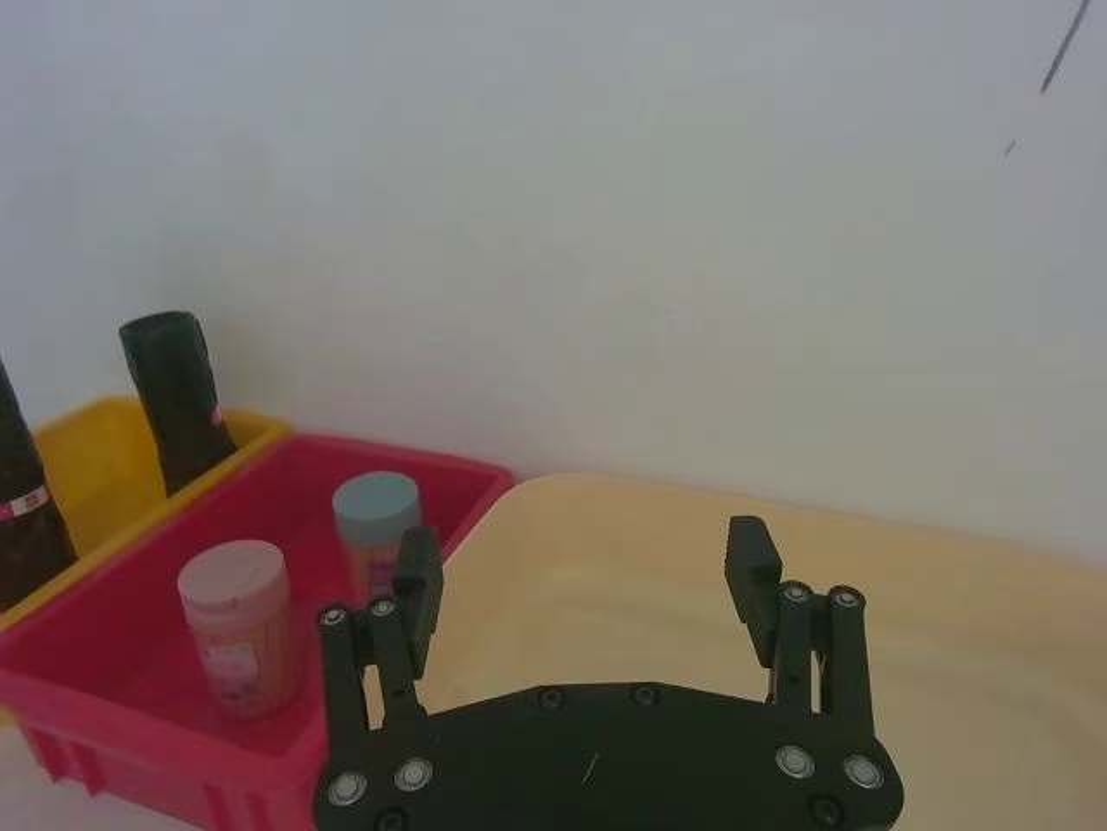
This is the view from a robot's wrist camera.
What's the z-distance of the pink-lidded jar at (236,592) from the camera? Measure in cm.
I'd say 32.2 centimeters.
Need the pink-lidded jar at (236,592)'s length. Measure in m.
Maybe 0.090 meters.
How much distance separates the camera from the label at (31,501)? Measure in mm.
It's roughly 375 millimeters from the lens.
